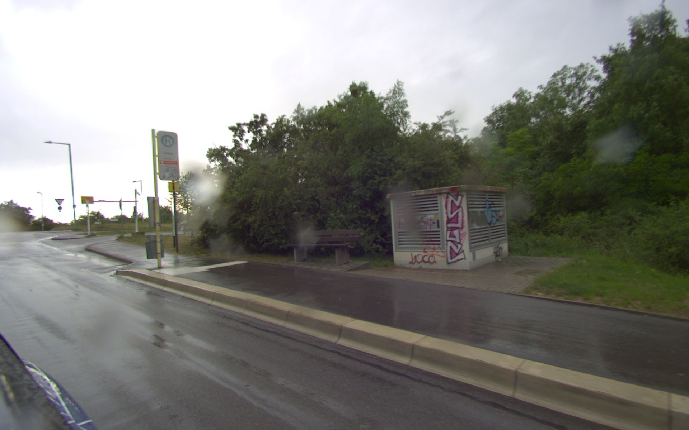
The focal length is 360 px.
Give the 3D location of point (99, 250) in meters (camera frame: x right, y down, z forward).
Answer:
(-9.97, 1.47, 14.91)

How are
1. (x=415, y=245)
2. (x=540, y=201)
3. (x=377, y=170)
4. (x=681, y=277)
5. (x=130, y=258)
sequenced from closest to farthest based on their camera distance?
(x=681, y=277) < (x=415, y=245) < (x=377, y=170) < (x=130, y=258) < (x=540, y=201)

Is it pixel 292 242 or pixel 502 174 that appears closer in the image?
pixel 292 242

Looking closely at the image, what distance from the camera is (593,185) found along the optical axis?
14355 millimetres

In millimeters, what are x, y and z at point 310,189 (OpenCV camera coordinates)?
(-854, -698, 10717)

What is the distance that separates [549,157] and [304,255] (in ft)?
65.0

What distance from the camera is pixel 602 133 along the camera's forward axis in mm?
16636

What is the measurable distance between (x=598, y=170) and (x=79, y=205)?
33.9 metres

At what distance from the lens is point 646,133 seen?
15.4 meters

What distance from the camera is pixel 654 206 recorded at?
13.0m

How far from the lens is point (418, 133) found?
11.5 metres

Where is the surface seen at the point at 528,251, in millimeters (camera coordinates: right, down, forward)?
(5565, 1070, 10545)

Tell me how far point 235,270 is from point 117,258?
16.2 ft

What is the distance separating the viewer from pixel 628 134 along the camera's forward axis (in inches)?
653

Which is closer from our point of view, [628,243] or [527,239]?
[628,243]

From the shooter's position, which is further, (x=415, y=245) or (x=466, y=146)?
(x=466, y=146)

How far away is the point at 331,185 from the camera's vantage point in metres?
11.2

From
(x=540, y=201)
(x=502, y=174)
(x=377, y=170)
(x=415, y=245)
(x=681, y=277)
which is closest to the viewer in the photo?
(x=681, y=277)

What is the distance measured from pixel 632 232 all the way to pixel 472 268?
25.0 feet

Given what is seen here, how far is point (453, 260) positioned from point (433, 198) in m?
1.48

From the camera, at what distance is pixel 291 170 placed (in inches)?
424

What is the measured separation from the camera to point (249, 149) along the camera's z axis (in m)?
15.3

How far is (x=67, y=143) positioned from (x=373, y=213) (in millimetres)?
36660
